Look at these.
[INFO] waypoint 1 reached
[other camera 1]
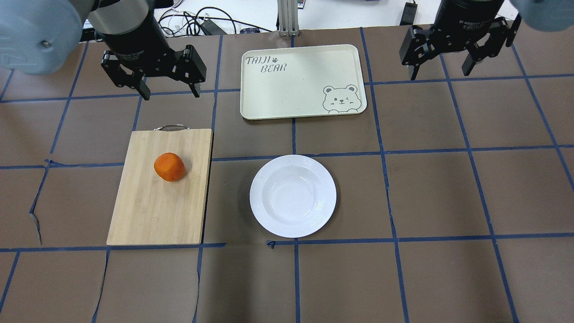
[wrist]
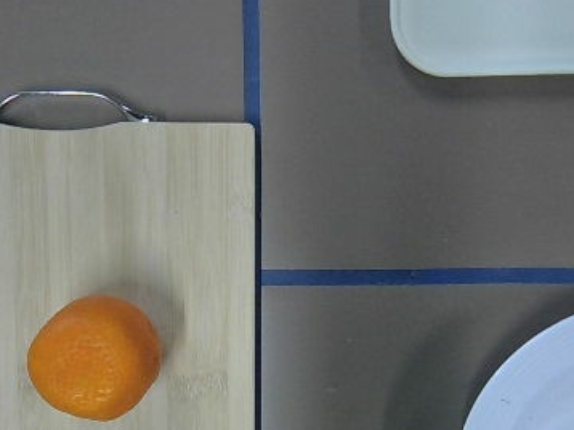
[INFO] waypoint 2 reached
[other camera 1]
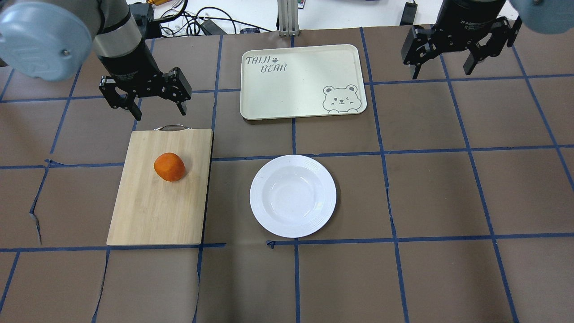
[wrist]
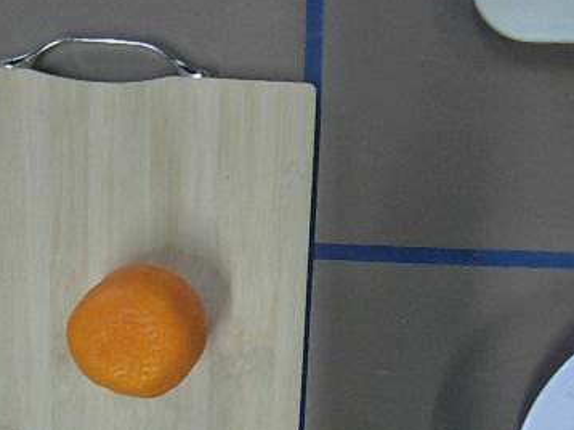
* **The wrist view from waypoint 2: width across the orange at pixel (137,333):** 6.7 centimetres
